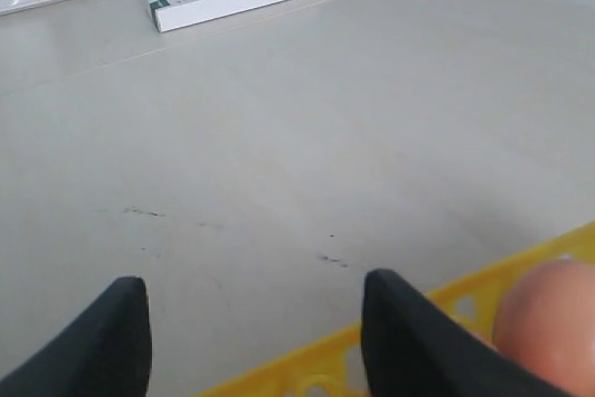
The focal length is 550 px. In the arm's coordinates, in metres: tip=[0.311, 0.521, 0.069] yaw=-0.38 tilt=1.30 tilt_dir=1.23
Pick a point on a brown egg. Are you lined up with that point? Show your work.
Brown egg: pixel (551, 317)
Where the gripper would land if lowered straight down: below the image
Gap right in the image ~ 0.074 m
Gap up in the image ~ 0.016 m
Image right, in the arm's axes = (cos(yaw), sin(yaw)) = (cos(-0.38), sin(-0.38)) = (0.929, -0.371)
Image up, in the arm's axes = (-sin(yaw), cos(yaw)) = (0.371, 0.929)
Move = gap right * image right + gap up * image up = 0.074 * (0.929, -0.371) + 0.016 * (0.371, 0.929) = (0.075, -0.013) m
Target = tip + move = (0.311, 0.521) + (0.075, -0.013) = (0.386, 0.508) m
Distance to move = sqrt(0.075**2 + (-0.013)**2) = 0.076 m
Lined up (within 0.02 m)? 0.076 >= 0.02, so no
